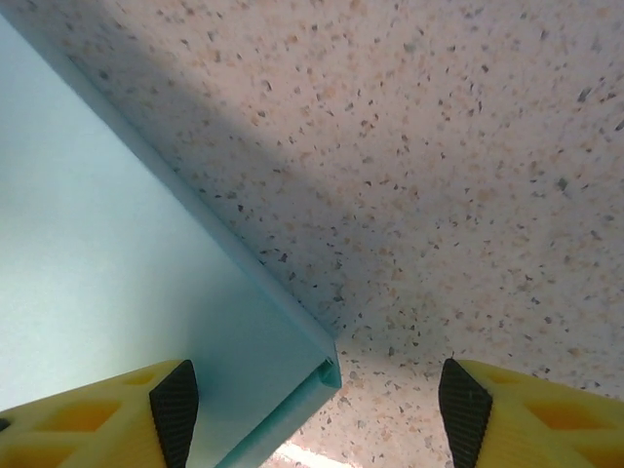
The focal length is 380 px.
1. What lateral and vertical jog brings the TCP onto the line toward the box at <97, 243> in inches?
Left 2.2 inches, up 1.1 inches.
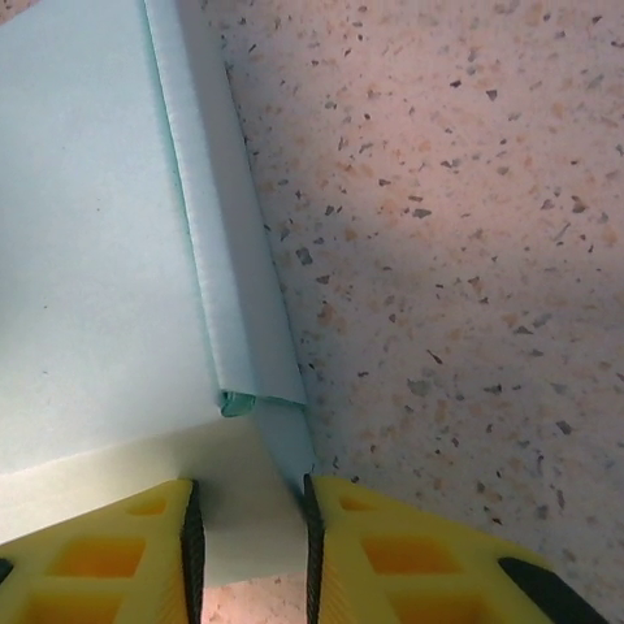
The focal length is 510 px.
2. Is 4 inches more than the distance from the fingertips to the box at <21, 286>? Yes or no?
Yes.
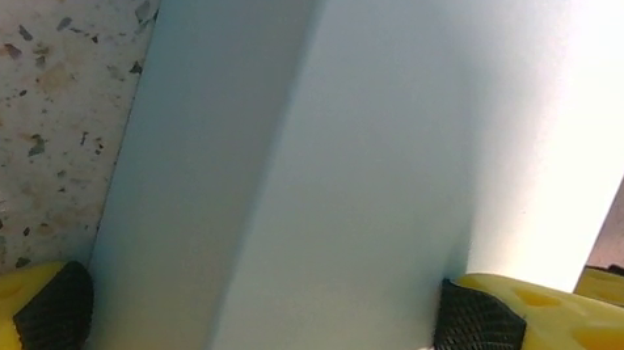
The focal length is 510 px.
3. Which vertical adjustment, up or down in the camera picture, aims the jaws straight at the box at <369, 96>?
Up.
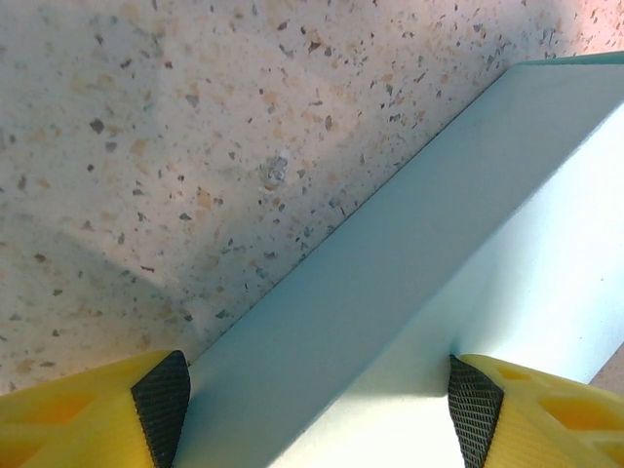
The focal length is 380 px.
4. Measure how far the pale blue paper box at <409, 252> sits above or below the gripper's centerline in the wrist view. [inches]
Up 1.0 inches.
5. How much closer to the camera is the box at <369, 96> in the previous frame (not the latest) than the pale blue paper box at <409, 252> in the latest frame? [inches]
0.9 inches.
